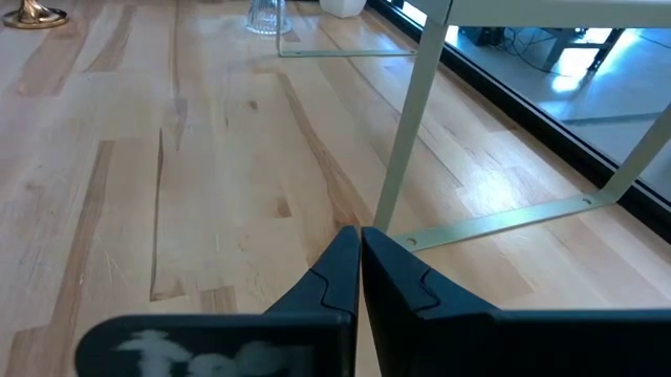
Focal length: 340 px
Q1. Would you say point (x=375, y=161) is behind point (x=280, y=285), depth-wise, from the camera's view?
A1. Yep

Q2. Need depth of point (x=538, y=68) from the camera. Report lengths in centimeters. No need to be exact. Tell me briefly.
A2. 280 centimeters.

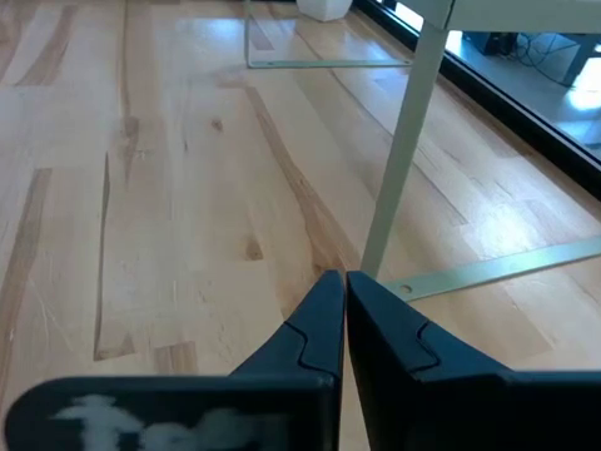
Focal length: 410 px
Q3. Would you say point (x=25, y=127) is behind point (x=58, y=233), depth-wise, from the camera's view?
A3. Yep

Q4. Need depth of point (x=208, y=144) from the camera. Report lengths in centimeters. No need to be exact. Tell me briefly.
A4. 32 centimeters.

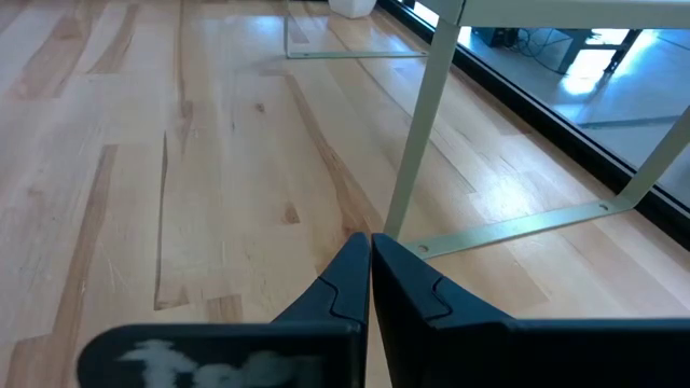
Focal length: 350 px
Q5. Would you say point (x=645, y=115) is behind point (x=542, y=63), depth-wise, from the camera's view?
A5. Nope

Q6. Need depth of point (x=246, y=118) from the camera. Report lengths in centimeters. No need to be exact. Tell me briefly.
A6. 32 centimeters.

